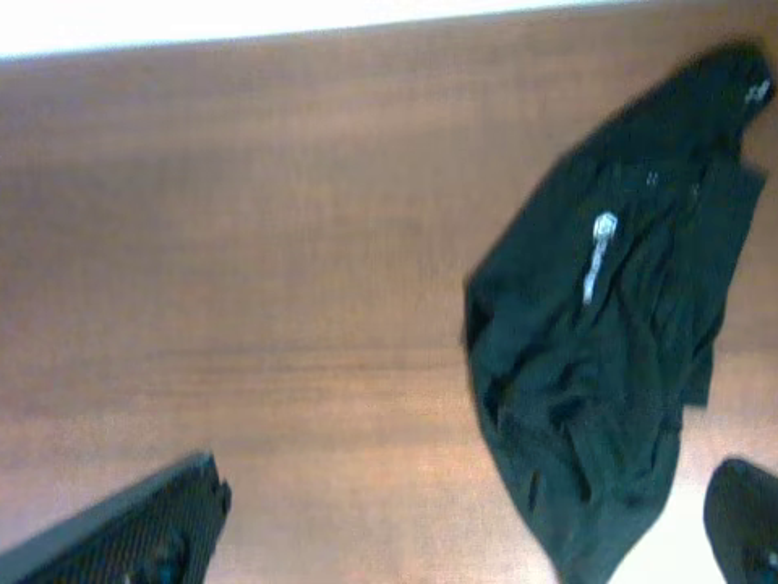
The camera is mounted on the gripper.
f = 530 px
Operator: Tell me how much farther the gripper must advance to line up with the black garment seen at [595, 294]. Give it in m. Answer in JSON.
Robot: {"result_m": 0.384}
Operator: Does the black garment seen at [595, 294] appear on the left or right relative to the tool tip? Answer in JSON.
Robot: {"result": "right"}
